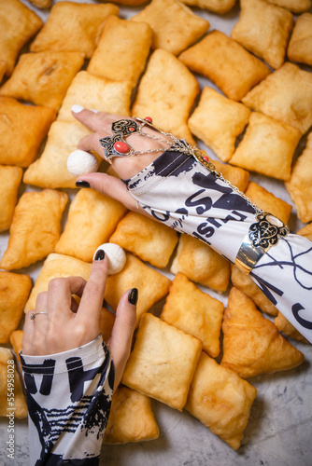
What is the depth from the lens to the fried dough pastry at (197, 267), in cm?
43.8
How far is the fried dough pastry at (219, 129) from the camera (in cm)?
46.4
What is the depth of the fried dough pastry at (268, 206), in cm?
44.5
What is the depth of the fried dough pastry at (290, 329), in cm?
43.5
